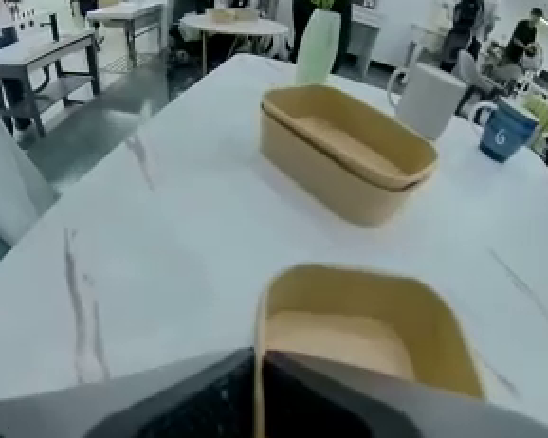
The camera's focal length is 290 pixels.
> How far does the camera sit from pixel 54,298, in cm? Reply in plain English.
Somewhere near 14 cm.
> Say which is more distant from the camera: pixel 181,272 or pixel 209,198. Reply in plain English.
That's pixel 209,198.
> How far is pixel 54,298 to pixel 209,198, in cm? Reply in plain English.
They're about 13 cm apart.
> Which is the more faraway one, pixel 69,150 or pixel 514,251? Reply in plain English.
I'd go with pixel 69,150.
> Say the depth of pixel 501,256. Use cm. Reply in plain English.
The depth is 25 cm.
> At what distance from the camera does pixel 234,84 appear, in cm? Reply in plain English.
That's 41 cm.
